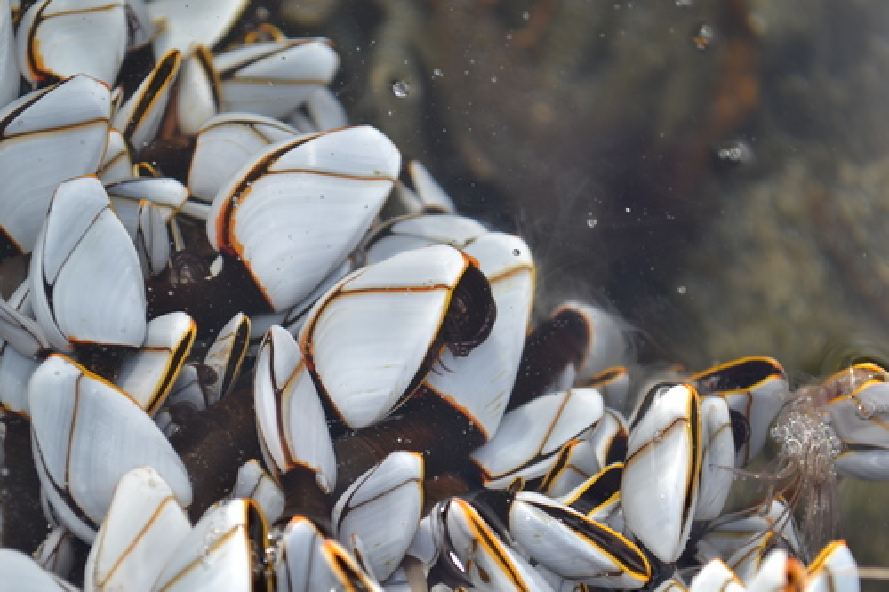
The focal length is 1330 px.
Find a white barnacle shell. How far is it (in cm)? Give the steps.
Location: (93, 443)
Edge pixels: (41, 365), (184, 505)
Size in the image = √((184 − 41)² + (505 − 365)²) = 200 px
True size ≈ 3.2 cm
Depth = focal length × true size ÷ size in the image = 1330 × 3.2 ÷ 200 = 21.3 cm
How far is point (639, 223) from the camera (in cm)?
28.8
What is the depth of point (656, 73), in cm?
29.6
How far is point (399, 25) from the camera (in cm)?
29.7
